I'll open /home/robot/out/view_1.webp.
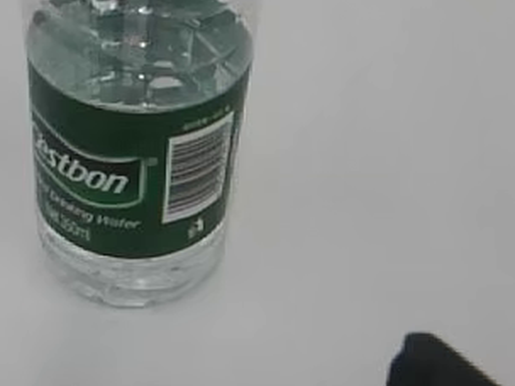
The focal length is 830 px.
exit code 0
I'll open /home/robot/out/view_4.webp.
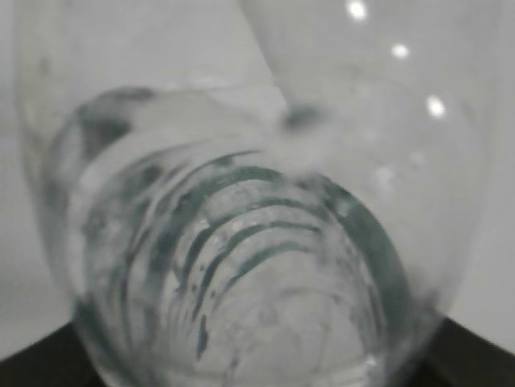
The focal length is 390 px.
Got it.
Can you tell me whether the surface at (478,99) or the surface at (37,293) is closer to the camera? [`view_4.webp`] the surface at (37,293)
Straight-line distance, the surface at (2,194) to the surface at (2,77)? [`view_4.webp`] 3.3 inches
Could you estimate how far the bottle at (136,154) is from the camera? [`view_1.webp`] 8.1 inches
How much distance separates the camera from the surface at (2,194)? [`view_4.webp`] 7.8 inches
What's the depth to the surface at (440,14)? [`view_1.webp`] 15.6 inches
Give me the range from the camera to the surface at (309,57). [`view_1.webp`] 14.2 inches
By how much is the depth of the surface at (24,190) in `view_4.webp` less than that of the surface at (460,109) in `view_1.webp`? 5.4 inches
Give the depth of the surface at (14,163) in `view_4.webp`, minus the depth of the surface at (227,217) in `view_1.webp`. -2.9 inches
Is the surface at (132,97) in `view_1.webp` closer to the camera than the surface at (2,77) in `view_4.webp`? yes
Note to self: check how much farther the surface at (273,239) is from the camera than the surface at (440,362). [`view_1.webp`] 6.8 inches
